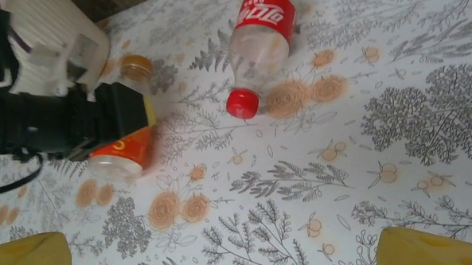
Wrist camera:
side offset the red cap near x=243, y=103 = 2 cm to the right
TCP delta to the red-labelled bottle near x=259, y=48 = 4 cm to the right / 1 cm up / 24 cm forward
the orange label near x=131, y=148 distance (gripper tips) = 27 cm
